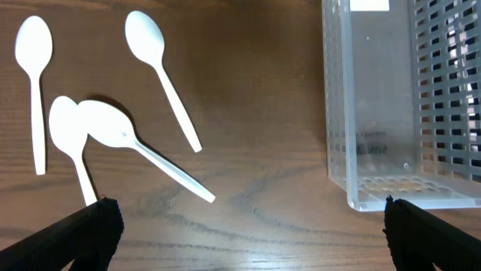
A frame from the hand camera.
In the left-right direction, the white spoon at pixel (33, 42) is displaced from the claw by 0.231 m to the left.
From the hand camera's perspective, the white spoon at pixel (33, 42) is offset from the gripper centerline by 0.009 m up.
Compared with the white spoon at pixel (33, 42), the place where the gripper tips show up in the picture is lower.
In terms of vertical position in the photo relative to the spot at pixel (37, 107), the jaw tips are further down.
